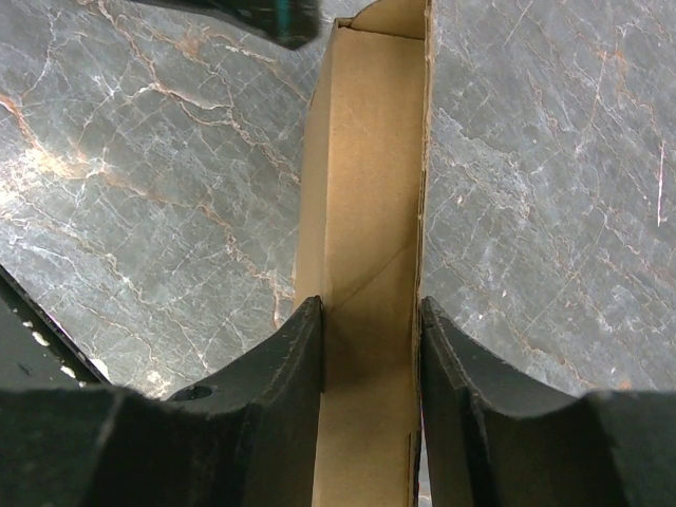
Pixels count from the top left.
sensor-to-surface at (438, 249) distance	11.5 in.
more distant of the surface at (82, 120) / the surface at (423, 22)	The surface at (82, 120).
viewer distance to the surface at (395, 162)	5.4 in.
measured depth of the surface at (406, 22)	5.3 in.
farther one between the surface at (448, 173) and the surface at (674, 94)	The surface at (674, 94).
